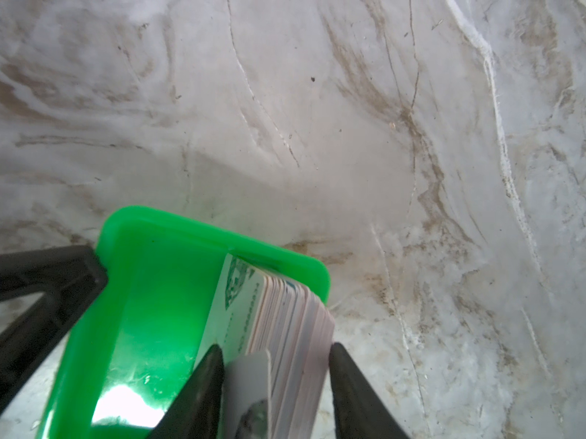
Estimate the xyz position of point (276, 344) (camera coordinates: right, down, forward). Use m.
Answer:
(-0.006, 0.039, 0.083)

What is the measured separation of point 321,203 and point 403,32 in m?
0.136

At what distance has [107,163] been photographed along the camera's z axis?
12.1cm

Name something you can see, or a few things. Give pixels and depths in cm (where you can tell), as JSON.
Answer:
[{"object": "cards", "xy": [293, 315], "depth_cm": 8.6}, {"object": "green tray", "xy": [144, 304]}]

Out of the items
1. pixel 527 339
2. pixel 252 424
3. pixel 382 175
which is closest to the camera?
pixel 252 424

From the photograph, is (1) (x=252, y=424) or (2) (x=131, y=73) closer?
(1) (x=252, y=424)

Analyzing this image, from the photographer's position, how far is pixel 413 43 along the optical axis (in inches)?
7.38

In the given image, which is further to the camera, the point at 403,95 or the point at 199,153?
the point at 403,95

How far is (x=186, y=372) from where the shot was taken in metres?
0.127

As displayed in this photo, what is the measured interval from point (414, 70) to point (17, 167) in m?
0.247

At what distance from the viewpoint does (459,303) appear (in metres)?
0.198

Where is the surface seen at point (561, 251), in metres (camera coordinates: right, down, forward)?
(0.242, 0.027, 0.239)

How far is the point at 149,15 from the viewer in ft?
0.422

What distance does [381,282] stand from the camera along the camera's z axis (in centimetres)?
17.5

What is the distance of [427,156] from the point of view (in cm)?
19.0

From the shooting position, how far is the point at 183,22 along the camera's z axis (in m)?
0.134

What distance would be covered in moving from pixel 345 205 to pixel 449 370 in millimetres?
144

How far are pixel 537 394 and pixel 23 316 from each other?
0.346 metres
